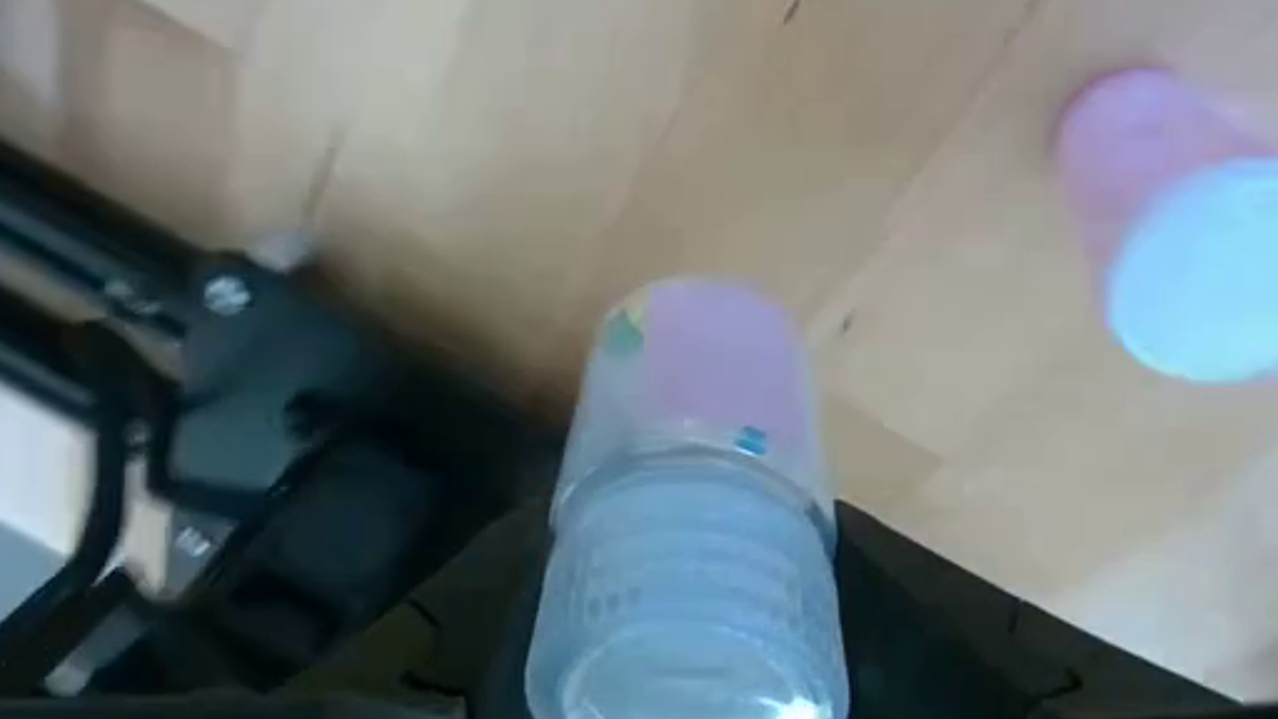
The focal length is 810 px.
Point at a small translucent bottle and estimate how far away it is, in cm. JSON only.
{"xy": [685, 582], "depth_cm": 7.7}
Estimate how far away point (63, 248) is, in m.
0.213
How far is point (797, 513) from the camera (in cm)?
8.7
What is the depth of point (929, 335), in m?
0.175
